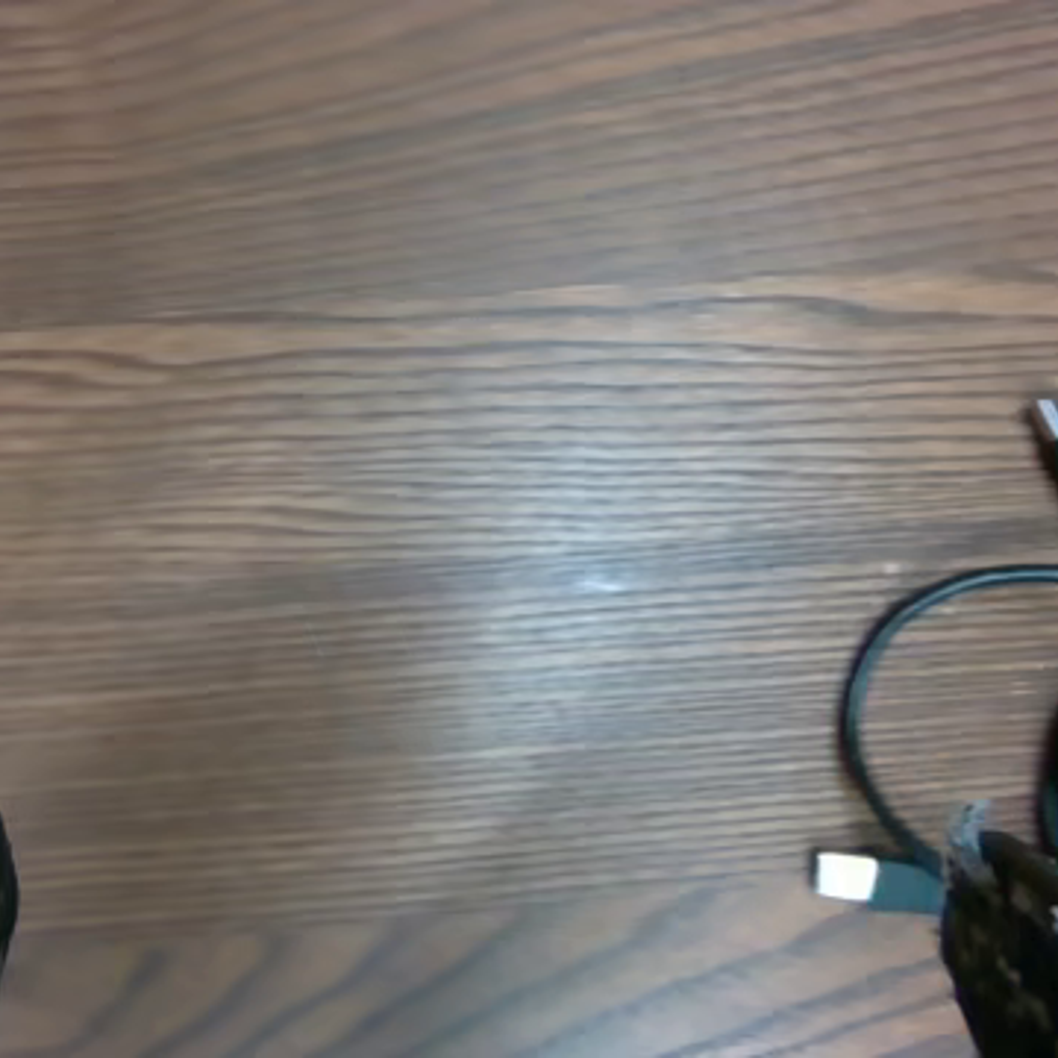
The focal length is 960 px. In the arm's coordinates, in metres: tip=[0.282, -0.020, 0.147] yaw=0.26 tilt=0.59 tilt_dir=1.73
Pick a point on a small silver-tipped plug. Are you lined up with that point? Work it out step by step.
Small silver-tipped plug: pixel (862, 877)
Where the gripper would land: (446, 739)
Error right in the image ≈ 0.106 m
Error up in the image ≈ -0.032 m
Image right, in the arm's axes = (cos(yaw), sin(yaw)) = (cos(0.26), sin(0.26)) = (0.966, 0.257)
Image up, in the arm's axes = (-sin(yaw), cos(yaw)) = (-0.257, 0.966)
Move = error right × image right + error up × image up = 0.106 × (0.966, 0.257) + (-0.032) × (-0.257, 0.966) = (0.111, -0.004) m
Target = tip + move = (0.282, -0.020) + (0.111, -0.004) = (0.393, -0.024) m
Length of the move = √(0.111² + (-0.004)²) = 0.111 m
Lined up (within 0.02 m)? 0.111 ≥ 0.02, so no
